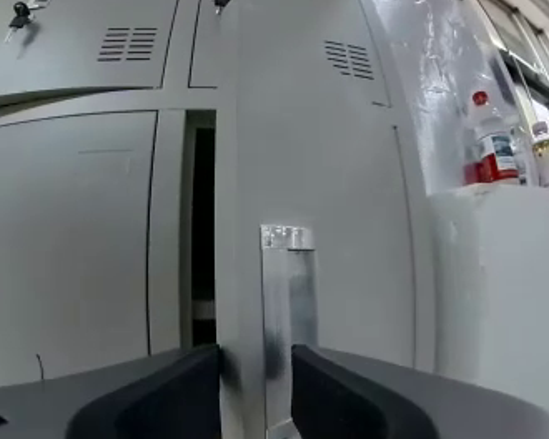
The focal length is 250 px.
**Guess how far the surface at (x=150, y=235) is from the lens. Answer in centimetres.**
22.5 cm

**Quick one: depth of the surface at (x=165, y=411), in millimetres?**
61 mm

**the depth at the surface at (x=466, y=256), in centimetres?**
26.6 cm

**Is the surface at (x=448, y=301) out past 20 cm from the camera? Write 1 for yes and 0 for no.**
1

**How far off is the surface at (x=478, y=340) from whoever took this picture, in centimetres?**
24.3 cm

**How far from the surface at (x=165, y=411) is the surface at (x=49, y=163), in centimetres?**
28.6 cm

